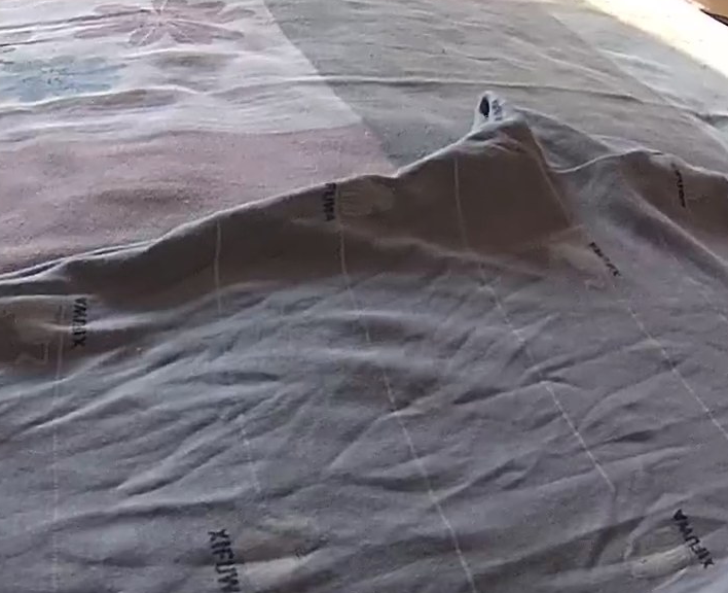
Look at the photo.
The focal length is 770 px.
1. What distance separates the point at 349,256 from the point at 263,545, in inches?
Close to 4.2 in.
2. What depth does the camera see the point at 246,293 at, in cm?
Estimated at 22.0 cm.
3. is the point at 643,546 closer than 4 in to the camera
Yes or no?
No
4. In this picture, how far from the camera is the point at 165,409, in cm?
About 18.4 cm.
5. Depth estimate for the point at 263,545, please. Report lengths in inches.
6.3 in, roughly.
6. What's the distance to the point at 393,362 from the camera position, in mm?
The camera is 210 mm from the point at 393,362.
